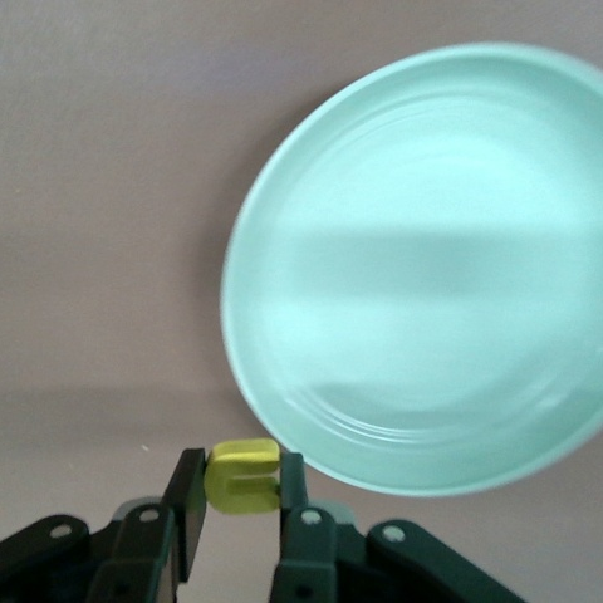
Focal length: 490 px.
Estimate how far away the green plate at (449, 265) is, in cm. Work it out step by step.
Actual size ≈ 19.9 cm
Opposite edges: (447, 48), (447, 494)
Size in the image = 494 - 48 = 446 px
Distance = focal length · actual size / size in the image = 490 · 19.9 / 446 = 21.9 cm
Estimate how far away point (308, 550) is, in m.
0.104
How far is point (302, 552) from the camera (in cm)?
10.3
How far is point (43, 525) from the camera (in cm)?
11.0
